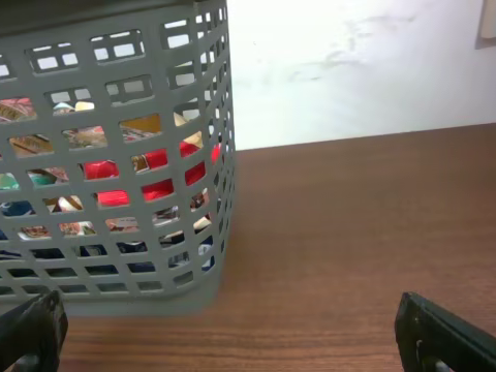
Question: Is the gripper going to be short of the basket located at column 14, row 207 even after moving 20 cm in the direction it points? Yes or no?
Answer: No.

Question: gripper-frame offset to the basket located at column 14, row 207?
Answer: The gripper should go 15.8 cm to the left, 4.3 cm down and 13.9 cm forward.

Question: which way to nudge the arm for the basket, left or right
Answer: Looks like left.

